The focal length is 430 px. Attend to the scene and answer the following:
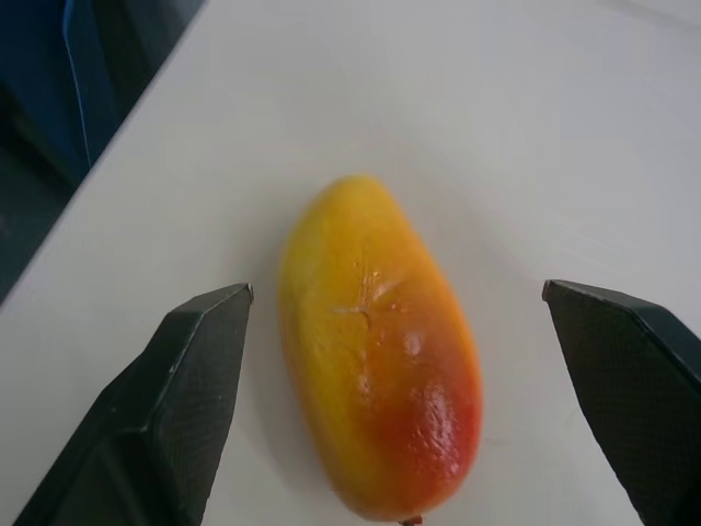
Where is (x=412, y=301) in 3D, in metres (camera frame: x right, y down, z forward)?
(0.018, 0.010, 0.122)

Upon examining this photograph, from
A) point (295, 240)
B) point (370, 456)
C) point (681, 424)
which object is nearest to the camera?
point (681, 424)

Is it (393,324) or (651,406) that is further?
(393,324)

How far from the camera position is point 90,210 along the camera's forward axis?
6.79 inches

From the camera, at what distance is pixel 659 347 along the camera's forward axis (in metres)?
0.07

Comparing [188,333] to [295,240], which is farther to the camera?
[295,240]

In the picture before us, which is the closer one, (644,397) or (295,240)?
(644,397)

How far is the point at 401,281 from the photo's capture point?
0.13m

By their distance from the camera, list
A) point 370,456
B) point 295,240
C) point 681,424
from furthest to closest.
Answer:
point 295,240
point 370,456
point 681,424

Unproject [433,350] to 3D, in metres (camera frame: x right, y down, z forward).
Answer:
(0.023, 0.023, 0.118)

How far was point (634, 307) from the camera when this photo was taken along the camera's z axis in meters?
0.07

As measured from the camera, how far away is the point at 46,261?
6.42 inches

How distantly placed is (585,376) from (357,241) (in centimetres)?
7.0

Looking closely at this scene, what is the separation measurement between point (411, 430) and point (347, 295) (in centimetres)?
3.9

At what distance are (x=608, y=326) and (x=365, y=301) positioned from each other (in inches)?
2.38

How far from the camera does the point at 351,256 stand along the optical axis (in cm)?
12.8

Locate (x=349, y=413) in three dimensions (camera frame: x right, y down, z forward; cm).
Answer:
(0.0, 3.9, 11.2)

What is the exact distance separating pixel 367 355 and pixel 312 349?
0.02 metres

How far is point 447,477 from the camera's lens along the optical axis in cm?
11.0

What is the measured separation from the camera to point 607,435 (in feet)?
0.26

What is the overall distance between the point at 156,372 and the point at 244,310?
1.35 inches

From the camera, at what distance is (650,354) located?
0.07 m
